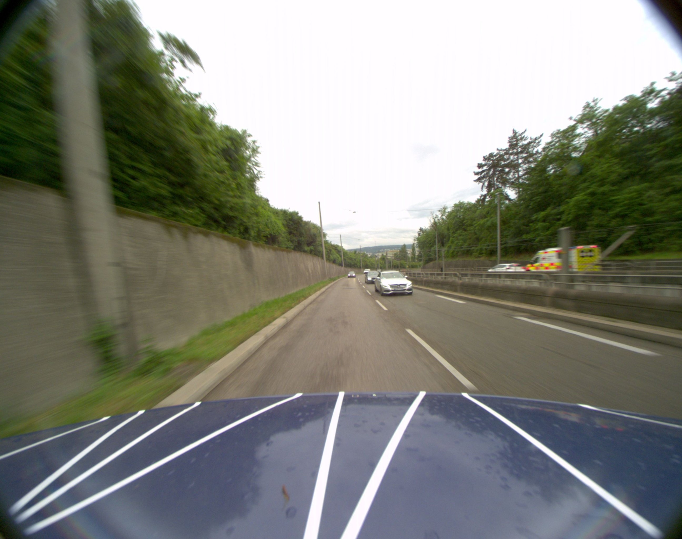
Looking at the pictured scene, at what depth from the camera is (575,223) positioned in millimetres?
25163

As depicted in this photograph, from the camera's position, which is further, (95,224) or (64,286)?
(95,224)

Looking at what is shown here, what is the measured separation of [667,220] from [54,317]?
3501 cm

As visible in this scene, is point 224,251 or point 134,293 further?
point 224,251

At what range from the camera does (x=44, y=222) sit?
9.51 ft

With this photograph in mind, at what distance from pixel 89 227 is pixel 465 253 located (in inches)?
2268

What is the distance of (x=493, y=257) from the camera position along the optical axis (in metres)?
38.5

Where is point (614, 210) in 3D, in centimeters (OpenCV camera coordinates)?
(2426, -544, 2134)

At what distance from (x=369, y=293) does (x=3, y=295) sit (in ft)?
47.7

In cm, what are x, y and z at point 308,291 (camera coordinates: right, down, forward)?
(-234, 132, 1644)

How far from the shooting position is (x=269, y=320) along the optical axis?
6950 mm

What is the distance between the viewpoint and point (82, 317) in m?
3.20

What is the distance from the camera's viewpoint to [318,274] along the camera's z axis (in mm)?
27280

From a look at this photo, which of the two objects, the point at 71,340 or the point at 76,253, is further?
the point at 76,253

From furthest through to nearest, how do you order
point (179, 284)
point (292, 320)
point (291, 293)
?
point (291, 293), point (292, 320), point (179, 284)

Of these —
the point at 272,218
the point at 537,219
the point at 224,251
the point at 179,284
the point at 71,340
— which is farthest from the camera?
the point at 537,219

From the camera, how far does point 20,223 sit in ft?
8.79

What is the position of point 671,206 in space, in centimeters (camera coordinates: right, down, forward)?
(2511, -503, 1827)

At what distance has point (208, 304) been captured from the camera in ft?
19.4

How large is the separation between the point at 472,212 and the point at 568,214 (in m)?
31.7

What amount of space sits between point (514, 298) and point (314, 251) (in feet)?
95.5

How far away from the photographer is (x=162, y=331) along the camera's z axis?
4.39 m

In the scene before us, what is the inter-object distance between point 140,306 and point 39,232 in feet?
5.23
